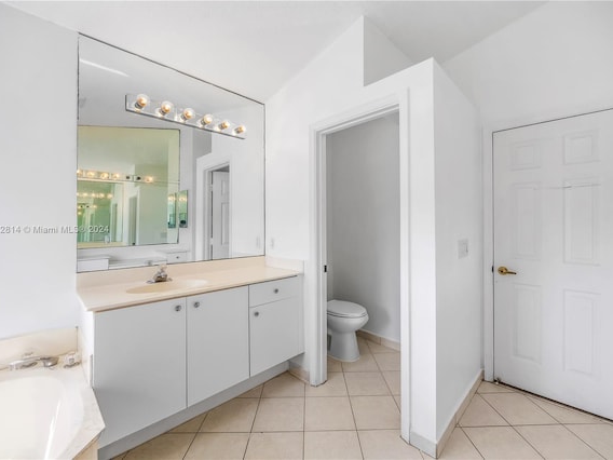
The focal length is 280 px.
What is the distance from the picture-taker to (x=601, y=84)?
165 centimetres

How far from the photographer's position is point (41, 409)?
1325 mm

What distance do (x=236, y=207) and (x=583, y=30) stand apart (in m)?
2.74

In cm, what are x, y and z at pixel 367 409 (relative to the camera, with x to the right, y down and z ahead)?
(41, 120, 185)

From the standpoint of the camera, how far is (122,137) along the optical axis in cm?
195

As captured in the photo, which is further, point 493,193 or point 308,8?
point 493,193

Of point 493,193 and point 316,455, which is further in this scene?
point 493,193

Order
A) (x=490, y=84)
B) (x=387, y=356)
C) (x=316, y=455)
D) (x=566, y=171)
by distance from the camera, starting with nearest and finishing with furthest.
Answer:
(x=316, y=455), (x=566, y=171), (x=490, y=84), (x=387, y=356)

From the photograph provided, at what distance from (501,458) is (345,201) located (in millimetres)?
2432

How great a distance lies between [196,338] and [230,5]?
1.97 metres

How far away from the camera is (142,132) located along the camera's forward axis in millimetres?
2057

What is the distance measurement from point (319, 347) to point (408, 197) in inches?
51.9

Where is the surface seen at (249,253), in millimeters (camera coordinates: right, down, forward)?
(-509, 211, 2546)

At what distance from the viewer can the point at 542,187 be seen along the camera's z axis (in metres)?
1.88

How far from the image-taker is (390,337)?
283cm

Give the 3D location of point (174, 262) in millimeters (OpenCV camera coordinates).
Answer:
(-998, 250, 2148)

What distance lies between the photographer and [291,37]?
1.93 meters

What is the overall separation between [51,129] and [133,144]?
1.42 feet

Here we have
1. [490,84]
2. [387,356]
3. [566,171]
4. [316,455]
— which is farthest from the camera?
[387,356]

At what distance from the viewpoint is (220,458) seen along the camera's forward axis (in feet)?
4.90

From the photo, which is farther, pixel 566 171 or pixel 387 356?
pixel 387 356

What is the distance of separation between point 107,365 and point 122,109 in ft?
5.32

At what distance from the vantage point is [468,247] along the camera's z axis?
1.92 m
